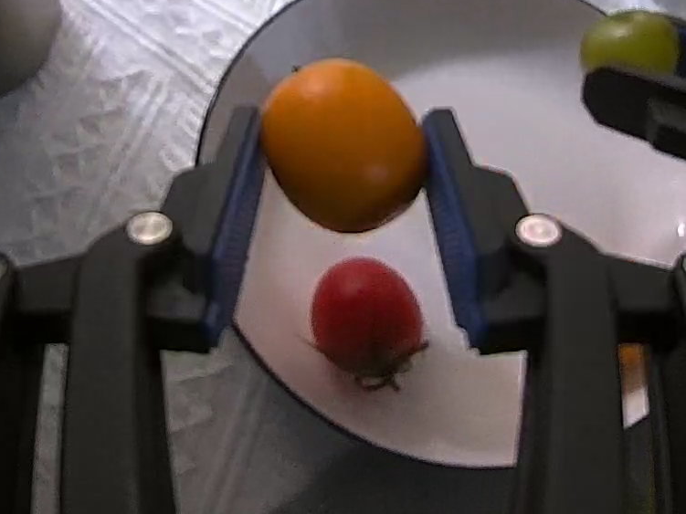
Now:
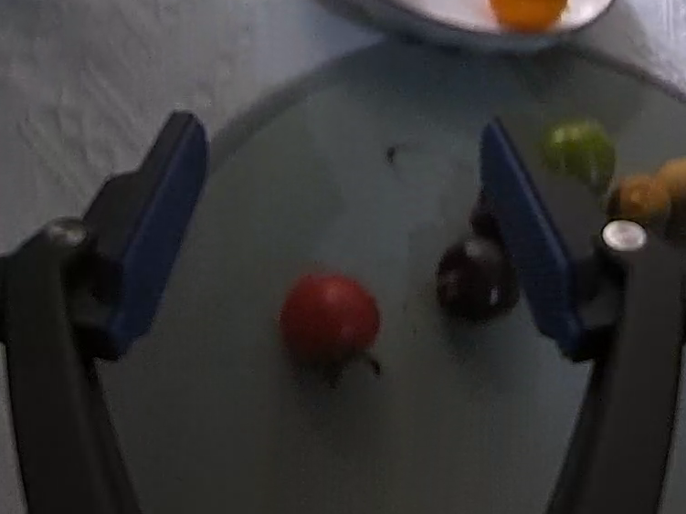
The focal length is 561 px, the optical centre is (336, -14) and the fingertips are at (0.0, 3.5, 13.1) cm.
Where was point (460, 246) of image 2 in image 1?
out of view
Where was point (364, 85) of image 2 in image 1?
[364, 513]
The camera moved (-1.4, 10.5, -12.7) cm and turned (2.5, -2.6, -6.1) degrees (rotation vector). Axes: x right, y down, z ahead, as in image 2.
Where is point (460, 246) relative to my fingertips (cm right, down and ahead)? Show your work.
Match in image 1: out of view, so can't triangulate
Estimated depth ≈ 15.6 cm
Right of the camera ≈ 3.8 cm
Down from the camera ≈ 8.0 cm
From the fingertips = (right, down, depth) - fingertips = (3.8, 8.0, 15.6) - (0.0, 3.5, 13.1) = (3.8, 4.5, 2.5) cm
Would closing now pinch that exact spot? no
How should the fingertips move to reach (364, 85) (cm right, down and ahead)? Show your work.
Match in image 1: (364, 513)
Lens distortion: too large to triangulate
Estimated depth ≈ 22.0 cm
Right of the camera = (x - centre x) · depth / focal length = (364 - 336) · 22.0 / 561 = 1.1 cm
Down from the camera = (y - centre y) · depth / focal length = (85 - (-14)) · 22.0 / 561 = 3.9 cm
From the fingertips = (right, down, depth) - fingertips = (1.1, 3.9, 22.0) - (0.0, 3.5, 13.1) = (1.1, 0.4, 8.9) cm
Would closing now pinch that exact spot? no
